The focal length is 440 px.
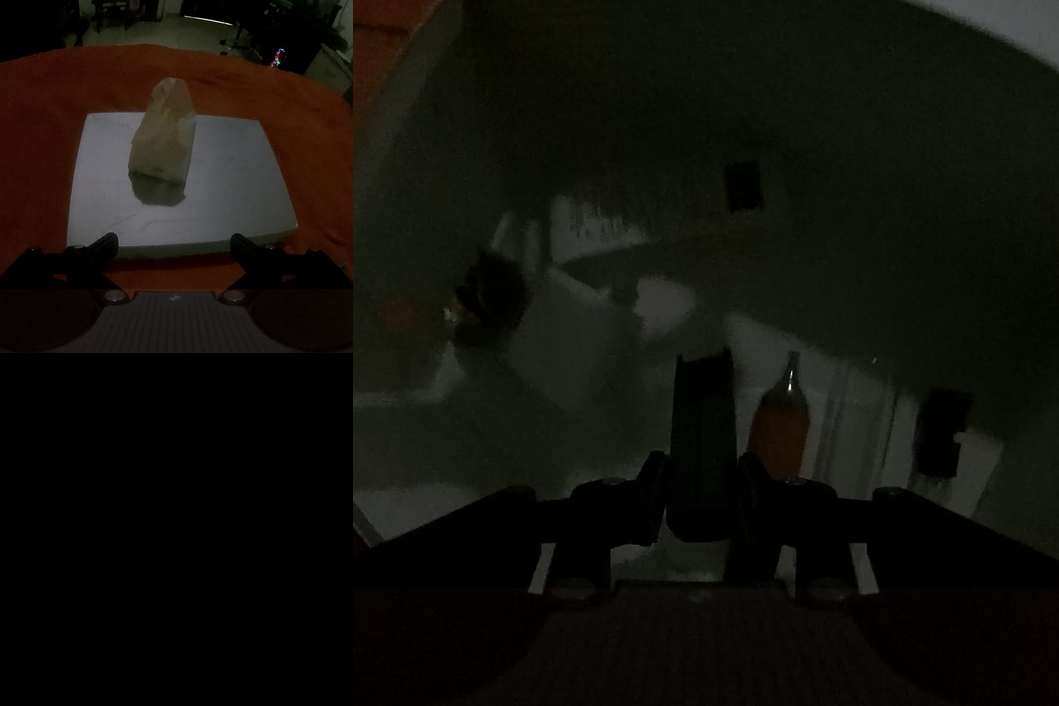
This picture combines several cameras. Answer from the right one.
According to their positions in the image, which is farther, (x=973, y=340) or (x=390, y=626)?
(x=973, y=340)

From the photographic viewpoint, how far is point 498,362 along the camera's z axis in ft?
0.85

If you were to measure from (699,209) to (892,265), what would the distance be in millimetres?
108

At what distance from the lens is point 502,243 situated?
265mm

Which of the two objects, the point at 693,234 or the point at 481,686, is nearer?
the point at 481,686

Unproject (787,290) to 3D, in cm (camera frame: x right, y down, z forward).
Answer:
(4.2, -3.3, 21.9)

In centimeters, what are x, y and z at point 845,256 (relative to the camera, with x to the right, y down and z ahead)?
(7.1, -5.0, 21.3)

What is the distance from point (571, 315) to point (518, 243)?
2.66 inches

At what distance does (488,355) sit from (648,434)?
0.12 metres

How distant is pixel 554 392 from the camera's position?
0.25 m

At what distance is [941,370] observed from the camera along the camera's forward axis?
7.77 inches

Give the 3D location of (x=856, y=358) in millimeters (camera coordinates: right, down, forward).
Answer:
(76, 2, 209)

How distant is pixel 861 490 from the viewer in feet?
0.67

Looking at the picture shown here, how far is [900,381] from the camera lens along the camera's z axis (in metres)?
0.20

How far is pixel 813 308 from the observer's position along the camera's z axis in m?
0.21

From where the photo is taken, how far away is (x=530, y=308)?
0.26m

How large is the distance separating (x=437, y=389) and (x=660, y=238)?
0.632 feet

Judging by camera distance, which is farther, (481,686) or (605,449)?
(605,449)

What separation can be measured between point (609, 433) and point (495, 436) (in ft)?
0.28

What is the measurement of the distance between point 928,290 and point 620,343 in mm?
168

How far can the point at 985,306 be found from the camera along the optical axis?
0.19 m
